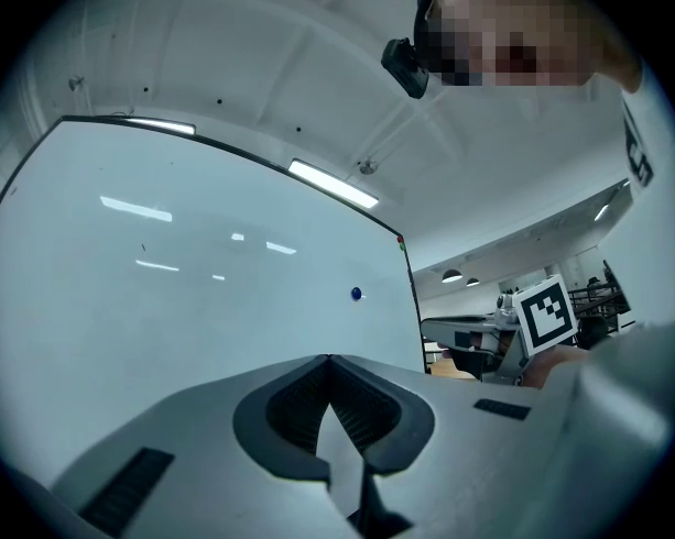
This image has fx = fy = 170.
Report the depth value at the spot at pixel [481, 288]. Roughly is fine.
Close to 5.22 m.

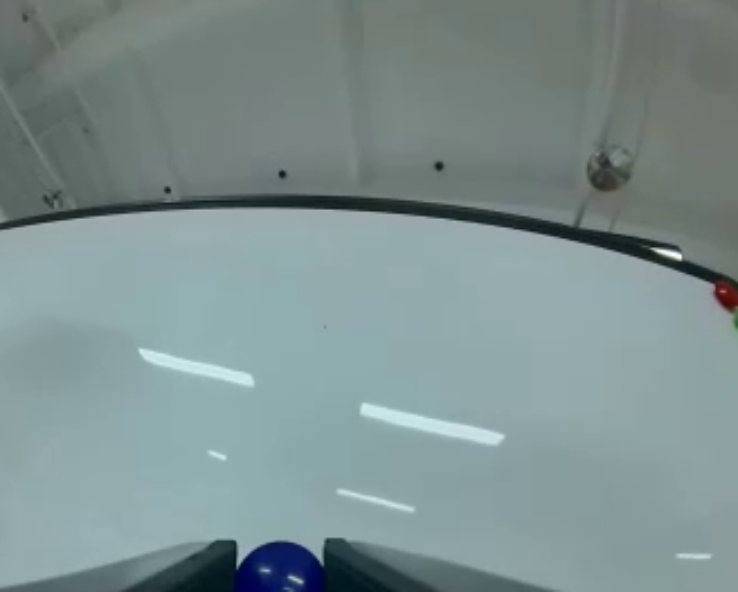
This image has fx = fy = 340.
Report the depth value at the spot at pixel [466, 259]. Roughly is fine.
Close to 0.26 m.

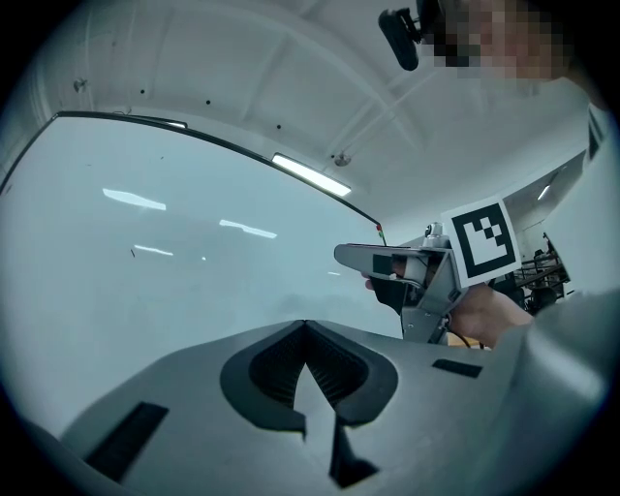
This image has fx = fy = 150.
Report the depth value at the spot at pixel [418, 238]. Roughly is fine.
Close to 2.29 m.

